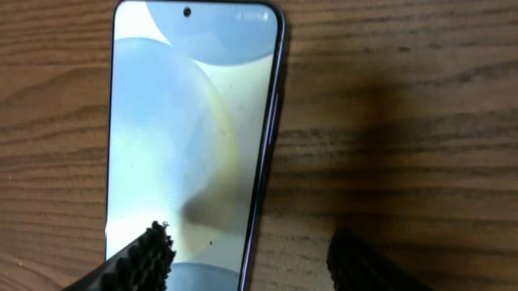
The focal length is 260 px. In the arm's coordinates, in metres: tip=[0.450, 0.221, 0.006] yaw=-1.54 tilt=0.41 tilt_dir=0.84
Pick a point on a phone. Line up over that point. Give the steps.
Phone: pixel (198, 49)
Going straight down, the gripper lands at: (265, 225)
Offset right in the picture ≈ -0.025 m
Offset up in the picture ≈ 0.069 m
Picture right, in the arm's axes = (cos(yaw), sin(yaw)) = (cos(-1.54), sin(-1.54)) = (0.031, -1.000)
Picture up, in the arm's axes = (-sin(yaw), cos(yaw)) = (1.000, 0.031)
Move = offset right · picture right + offset up · picture up = -0.025 · (0.031, -1.000) + 0.069 · (1.000, 0.031) = (0.068, 0.027) m
Target = tip + move = (0.450, 0.221) + (0.068, 0.027) = (0.518, 0.248) m
Length of the move = √(0.068² + 0.027²) = 0.073 m
Already lined up (within 0.02 m)? 0.073 ≥ 0.02, so no
